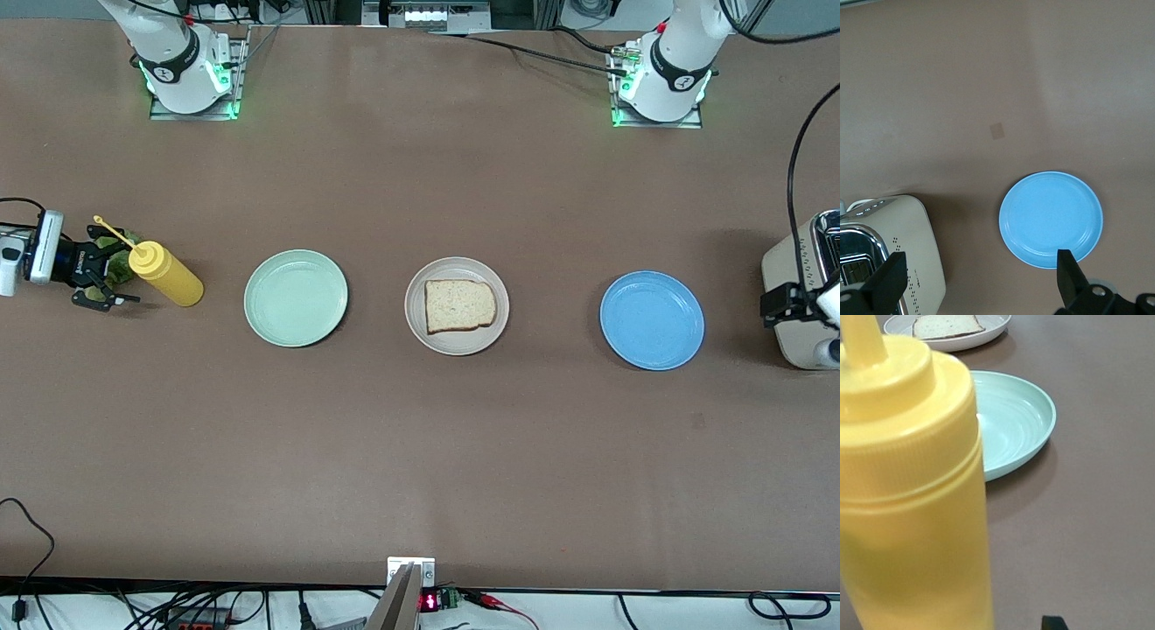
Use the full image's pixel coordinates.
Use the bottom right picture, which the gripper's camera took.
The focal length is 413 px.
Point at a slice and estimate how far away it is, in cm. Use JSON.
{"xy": [945, 325], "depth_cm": 64.0}
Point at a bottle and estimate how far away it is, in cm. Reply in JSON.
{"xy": [896, 538], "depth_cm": 12.7}
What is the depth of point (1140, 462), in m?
0.348
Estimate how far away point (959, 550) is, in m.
0.144
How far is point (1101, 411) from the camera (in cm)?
42.0
